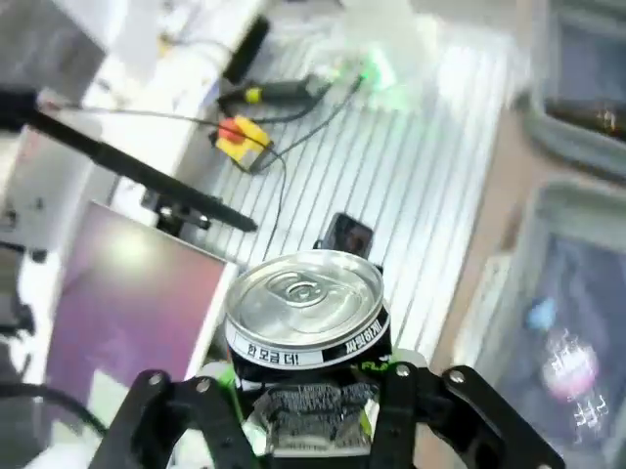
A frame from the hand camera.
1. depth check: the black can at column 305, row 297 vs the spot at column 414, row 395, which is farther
black can at column 305, row 297
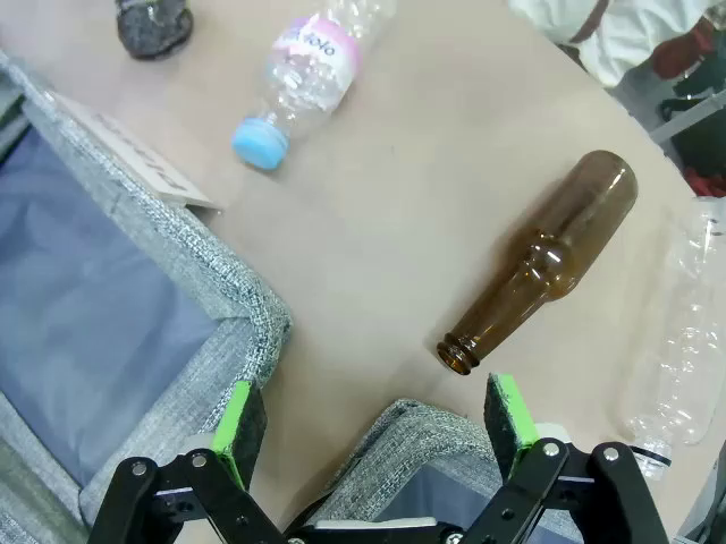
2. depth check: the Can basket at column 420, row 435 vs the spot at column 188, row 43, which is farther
spot at column 188, row 43
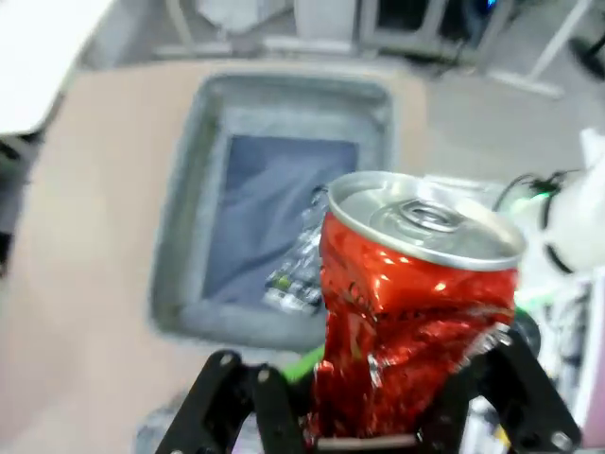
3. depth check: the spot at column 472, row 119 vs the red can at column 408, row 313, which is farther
spot at column 472, row 119
